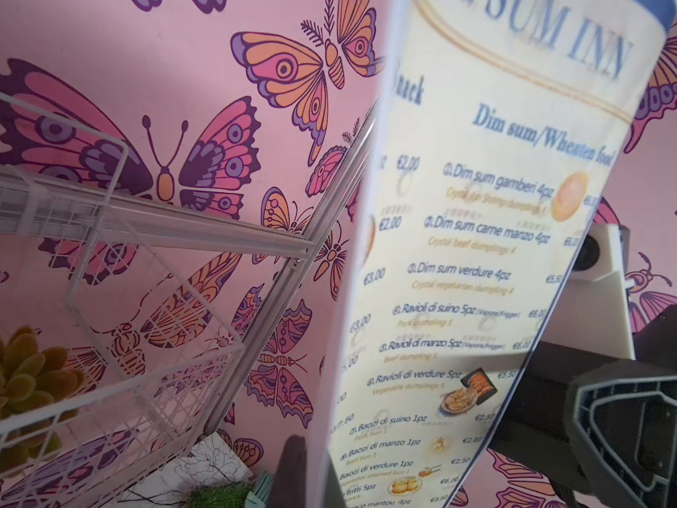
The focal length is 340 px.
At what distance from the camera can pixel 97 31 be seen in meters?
0.21

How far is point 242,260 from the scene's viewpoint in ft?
1.63

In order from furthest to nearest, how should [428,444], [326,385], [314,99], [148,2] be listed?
[314,99] → [148,2] → [428,444] → [326,385]

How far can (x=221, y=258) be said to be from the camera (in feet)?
1.47

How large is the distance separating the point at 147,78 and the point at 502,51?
0.868 feet

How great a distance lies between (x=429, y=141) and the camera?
0.09 meters

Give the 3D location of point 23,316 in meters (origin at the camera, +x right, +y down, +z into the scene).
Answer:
(-0.261, 0.049, 0.255)

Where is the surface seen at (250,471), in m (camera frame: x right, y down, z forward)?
(-0.169, 0.386, 0.616)

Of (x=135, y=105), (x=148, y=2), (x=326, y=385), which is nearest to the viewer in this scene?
(x=326, y=385)

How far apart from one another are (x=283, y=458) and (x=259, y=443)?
0.67 m

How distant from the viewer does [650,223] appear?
0.50 metres

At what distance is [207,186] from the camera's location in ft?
1.20

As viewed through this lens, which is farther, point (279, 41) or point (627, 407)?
point (279, 41)

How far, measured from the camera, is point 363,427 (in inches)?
4.59

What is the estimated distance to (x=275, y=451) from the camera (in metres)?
0.65

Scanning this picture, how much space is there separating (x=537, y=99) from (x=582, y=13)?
21mm

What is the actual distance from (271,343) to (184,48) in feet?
1.67

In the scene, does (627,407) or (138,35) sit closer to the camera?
(627,407)

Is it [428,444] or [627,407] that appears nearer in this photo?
[428,444]

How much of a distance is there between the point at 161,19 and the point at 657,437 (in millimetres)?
374

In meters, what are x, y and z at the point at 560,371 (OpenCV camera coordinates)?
(0.127, 0.064, 0.207)

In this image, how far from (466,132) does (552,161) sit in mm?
33

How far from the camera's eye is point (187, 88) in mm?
288
